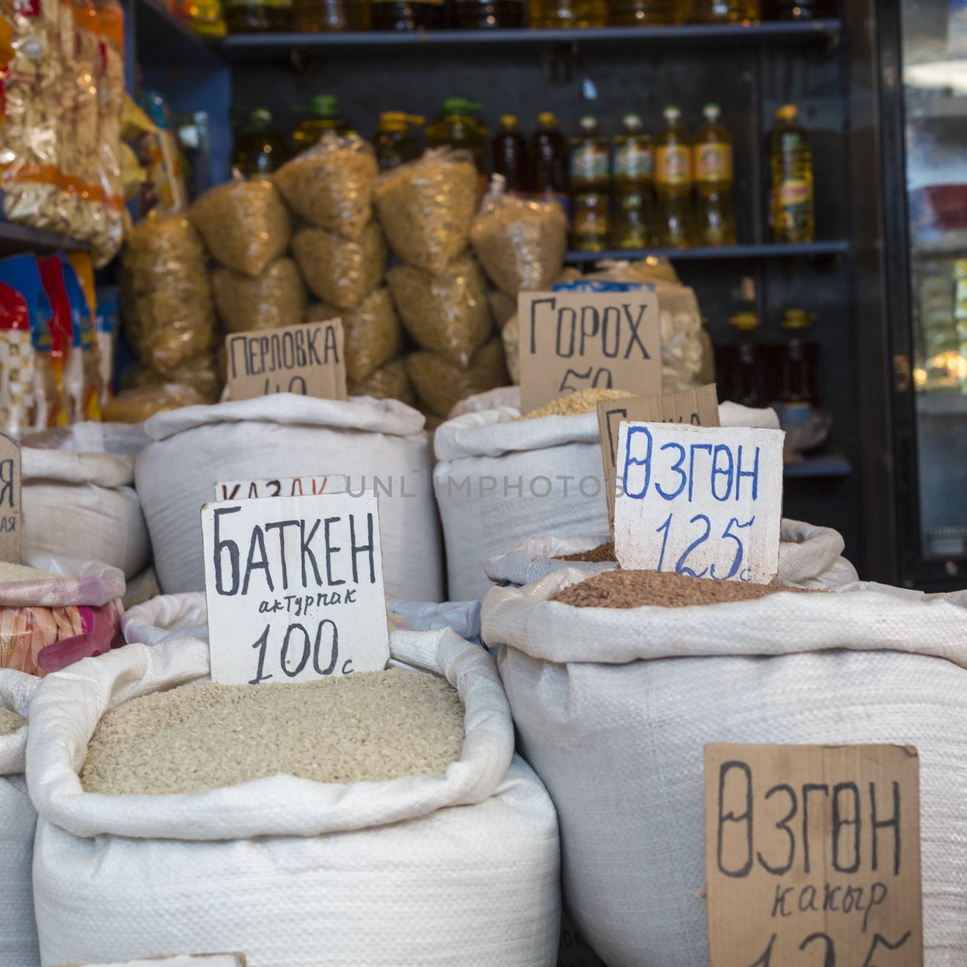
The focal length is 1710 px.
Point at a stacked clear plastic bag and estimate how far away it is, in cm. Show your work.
Location: (428, 208)
Edges: (414, 266), (445, 148)
Size in the image = √((445 - 414)² + (266 - 148)²) = 122 px
Physical size ≈ 22.7 cm
Distance = focal length · physical size / size in the image = 1710 · 22.7 / 122 = 318.2 cm
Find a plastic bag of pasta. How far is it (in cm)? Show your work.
Location: (167, 293)
Edges: (161, 214), (170, 372)
Size in the image = √((170 - 161)² + (372 - 214)²) = 158 px
Physical size ≈ 30.5 cm
Distance = focal length · physical size / size in the image = 1710 · 30.5 / 158 = 330.1 cm
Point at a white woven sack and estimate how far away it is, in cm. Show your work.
Location: (795, 558)
Edges: (488, 561), (844, 558)
Size in the image = √((844 - 488)² + (561 - 558)²) = 356 px
Physical size ≈ 46.6 cm
Distance = focal length · physical size / size in the image = 1710 · 46.6 / 356 = 223.8 cm
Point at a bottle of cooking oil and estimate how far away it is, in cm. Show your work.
Location: (673, 184)
Edges: (672, 104), (674, 248)
Size in the image = √((674 - 672)² + (248 - 104)²) = 144 px
Physical size ≈ 32.2 cm
Distance = focal length · physical size / size in the image = 1710 · 32.2 / 144 = 382.4 cm
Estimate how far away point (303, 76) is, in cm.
405.1
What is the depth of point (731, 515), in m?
2.118
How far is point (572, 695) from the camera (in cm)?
191.8
